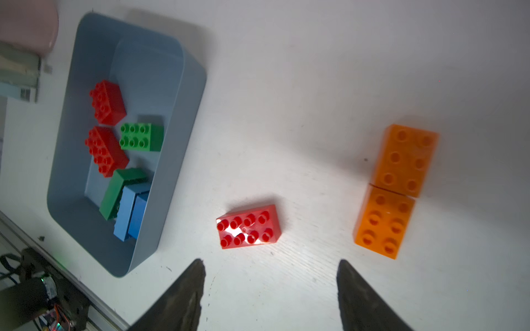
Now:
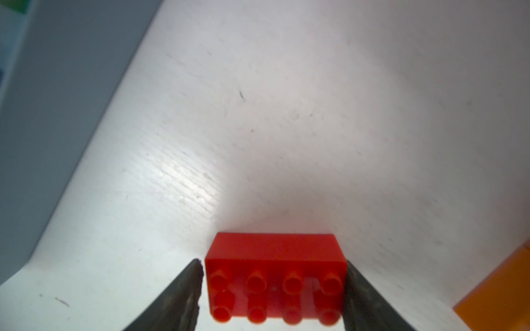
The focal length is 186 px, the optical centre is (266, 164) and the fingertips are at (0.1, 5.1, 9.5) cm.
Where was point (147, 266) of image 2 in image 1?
[198, 240]
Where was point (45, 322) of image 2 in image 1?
[163, 282]
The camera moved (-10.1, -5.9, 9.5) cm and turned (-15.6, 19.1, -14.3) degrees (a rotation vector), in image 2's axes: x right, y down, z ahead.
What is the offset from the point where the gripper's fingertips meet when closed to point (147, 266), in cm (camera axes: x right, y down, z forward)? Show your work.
In image 1: (198, 240)
Lens distortion: small
Without the rotation = (198, 240) rotated by (15.6, -19.1, 14.3) degrees = (108, 166)
Shift in y = 166 - 266 = -100 px
Pixels from centre = 166 - 164 = 2 px
Depth = (focal length · move down - pixels from centre · move ahead) / shift = (186 · (-5.9) - 2 · 9.5) / (-100) = (-1097.4 - 19) / (-100) = -1116.4 / (-100) = 11.2 cm
Right of the camera ≈ -7.2 cm
Down from the camera ≈ 5.8 cm
From the fingertips = (right, down, depth) - fingertips = (-7.2, 5.8, 11.2) - (0.1, 5.1, 9.5) = (-7.3, 0.7, 1.7) cm
Between the fingers? no
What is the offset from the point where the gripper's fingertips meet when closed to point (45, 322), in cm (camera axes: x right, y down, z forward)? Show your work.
In image 1: (163, 282)
Lens distortion: small
Without the rotation = (163, 282) rotated by (15.6, -19.1, 14.3) degrees = (54, 204)
Shift in y = 204 - 322 = -118 px
Pixels from centre = 204 - 164 = 40 px
Depth = (focal length · move down - pixels from centre · move ahead) / shift = (186 · (-5.9) - 40 · 9.5) / (-118) = (-1097.4 - 380) / (-118) = -1477.4 / (-118) = 12.5 cm
Right of the camera ≈ -14.9 cm
Down from the camera ≈ 9.9 cm
From the fingertips = (right, down, depth) - fingertips = (-14.9, 9.9, 12.5) - (0.1, 5.1, 9.5) = (-15.0, 4.8, 3.0) cm
Between the fingers? no
